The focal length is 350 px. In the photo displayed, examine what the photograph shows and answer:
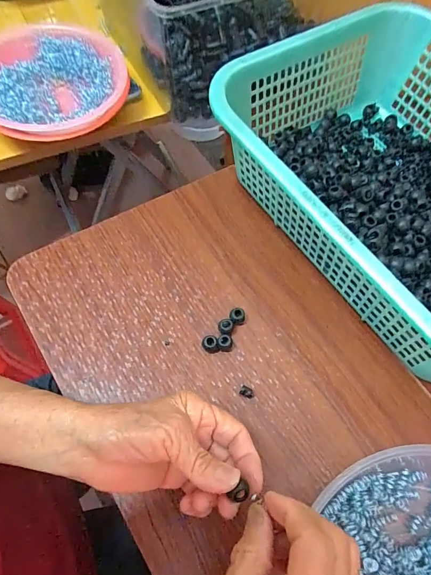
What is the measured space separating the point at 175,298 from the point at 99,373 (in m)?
0.104

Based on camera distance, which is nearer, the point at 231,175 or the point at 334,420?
the point at 334,420

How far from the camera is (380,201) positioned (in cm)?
37.9

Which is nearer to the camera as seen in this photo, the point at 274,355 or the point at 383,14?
the point at 274,355

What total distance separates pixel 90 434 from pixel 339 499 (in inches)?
7.79

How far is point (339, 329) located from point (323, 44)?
1.042 feet

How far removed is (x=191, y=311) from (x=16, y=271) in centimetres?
18.8

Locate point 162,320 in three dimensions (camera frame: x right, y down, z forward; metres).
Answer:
(-0.052, 0.039, 0.353)

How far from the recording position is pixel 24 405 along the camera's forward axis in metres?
0.242

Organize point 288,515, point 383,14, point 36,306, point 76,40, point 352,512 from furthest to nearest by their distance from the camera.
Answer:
point 76,40, point 383,14, point 36,306, point 352,512, point 288,515

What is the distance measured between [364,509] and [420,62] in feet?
1.691

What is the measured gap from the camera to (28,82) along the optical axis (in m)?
0.551

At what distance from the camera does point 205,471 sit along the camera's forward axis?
0.208 metres

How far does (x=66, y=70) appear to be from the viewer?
56.1 centimetres

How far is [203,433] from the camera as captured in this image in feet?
0.792

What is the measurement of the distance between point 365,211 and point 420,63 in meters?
0.252

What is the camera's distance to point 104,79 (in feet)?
1.796

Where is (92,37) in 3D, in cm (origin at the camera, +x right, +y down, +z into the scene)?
(-17.4, -34.3, 58.4)

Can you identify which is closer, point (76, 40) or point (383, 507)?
point (383, 507)

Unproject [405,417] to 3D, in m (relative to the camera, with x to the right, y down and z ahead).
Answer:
(0.178, 0.125, 0.307)

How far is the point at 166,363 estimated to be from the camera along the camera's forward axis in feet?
1.073

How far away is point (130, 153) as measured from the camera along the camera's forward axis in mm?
820

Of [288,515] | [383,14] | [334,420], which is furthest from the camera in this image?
[383,14]
